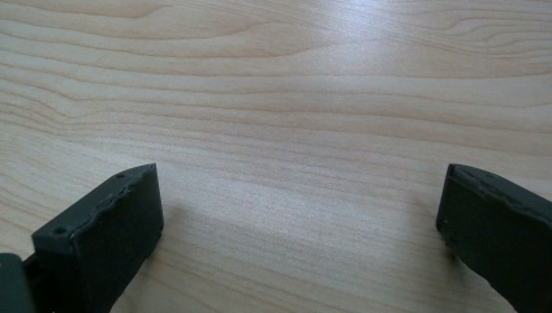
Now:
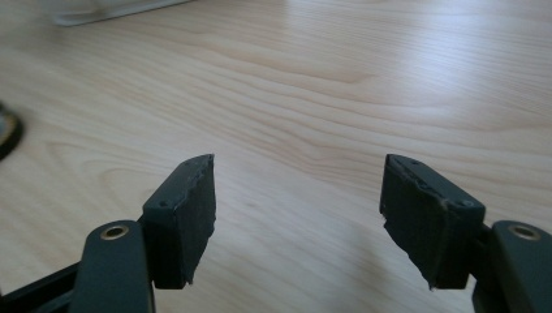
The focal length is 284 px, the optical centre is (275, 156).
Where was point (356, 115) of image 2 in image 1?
[134, 56]
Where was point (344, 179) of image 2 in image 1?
[103, 136]
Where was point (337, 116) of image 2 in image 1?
[111, 60]
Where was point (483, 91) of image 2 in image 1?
[286, 12]
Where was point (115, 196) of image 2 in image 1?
out of view
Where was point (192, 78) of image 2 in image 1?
out of view
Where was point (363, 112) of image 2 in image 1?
[144, 51]
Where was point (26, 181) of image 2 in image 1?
out of view
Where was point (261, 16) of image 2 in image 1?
out of view
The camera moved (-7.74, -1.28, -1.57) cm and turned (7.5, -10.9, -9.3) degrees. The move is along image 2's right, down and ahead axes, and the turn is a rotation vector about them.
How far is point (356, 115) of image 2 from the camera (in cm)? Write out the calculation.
In image 1: (134, 56)
Lens distortion: small
With the camera's turn undone = (134, 56) rotated by (-7.5, 10.9, 9.3) degrees = (213, 86)
Parallax in x = 213 - 356 = -143 px
Pixels from centre = 213 - 275 = -62 px
Depth = (focal length · move right - pixels from centre · move ahead) / parallax = (284 · (-7.74) - (-62) · (-1.57)) / (-143) = (-2198.16 - 97.34) / (-143) = -2295.5 / (-143) = 16.1 cm
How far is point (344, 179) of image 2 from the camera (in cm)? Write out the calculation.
In image 1: (103, 136)
Lens distortion: small
With the camera's turn undone = (103, 136) rotated by (-7.5, 10.9, 9.3) degrees = (173, 152)
Parallax in x = 173 - 344 = -171 px
Pixels from centre = 173 - 275 = -102 px
Depth = (focal length · move right - pixels from centre · move ahead) / parallax = (284 · (-7.74) - (-102) · (-1.57)) / (-171) = (-2198.16 - 160.14) / (-171) = -2358.3 / (-171) = 13.8 cm
